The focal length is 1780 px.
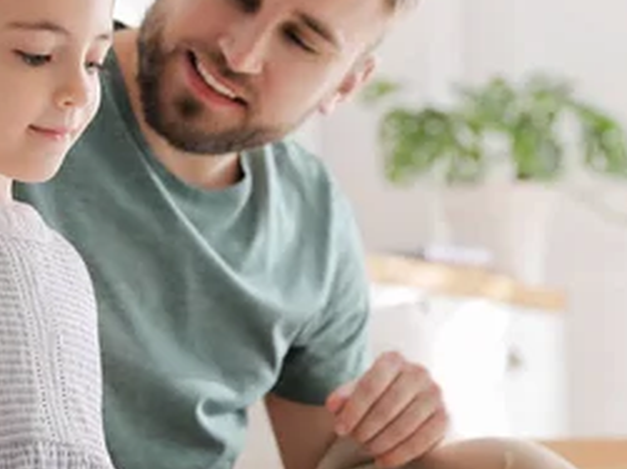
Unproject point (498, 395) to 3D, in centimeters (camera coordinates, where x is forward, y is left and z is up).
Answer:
(302, -31, -27)

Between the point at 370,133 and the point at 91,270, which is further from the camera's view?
the point at 370,133

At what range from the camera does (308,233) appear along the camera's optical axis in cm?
172

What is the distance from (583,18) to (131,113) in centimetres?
234

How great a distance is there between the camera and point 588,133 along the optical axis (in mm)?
3479

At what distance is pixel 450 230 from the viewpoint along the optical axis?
3499mm

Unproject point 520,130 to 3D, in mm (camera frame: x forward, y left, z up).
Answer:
(3392, -392, 196)

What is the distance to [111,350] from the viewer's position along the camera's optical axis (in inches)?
56.9

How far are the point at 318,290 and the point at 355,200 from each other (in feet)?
7.13

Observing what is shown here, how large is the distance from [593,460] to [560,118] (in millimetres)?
1305

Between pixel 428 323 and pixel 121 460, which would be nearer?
pixel 121 460

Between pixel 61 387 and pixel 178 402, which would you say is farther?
pixel 178 402

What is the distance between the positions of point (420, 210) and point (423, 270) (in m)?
1.09

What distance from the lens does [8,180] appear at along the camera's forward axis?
1159mm

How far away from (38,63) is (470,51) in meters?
2.84

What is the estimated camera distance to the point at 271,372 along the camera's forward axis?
161 centimetres

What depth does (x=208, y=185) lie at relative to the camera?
1620mm

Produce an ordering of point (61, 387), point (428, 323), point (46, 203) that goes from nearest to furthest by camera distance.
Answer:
point (61, 387) < point (46, 203) < point (428, 323)

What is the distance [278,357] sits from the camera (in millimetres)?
1618

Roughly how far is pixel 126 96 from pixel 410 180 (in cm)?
207

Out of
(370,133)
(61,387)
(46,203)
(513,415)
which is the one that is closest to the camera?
(61,387)

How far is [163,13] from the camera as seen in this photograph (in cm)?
162

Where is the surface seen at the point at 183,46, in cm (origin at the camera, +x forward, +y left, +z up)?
(158, 12, 17)
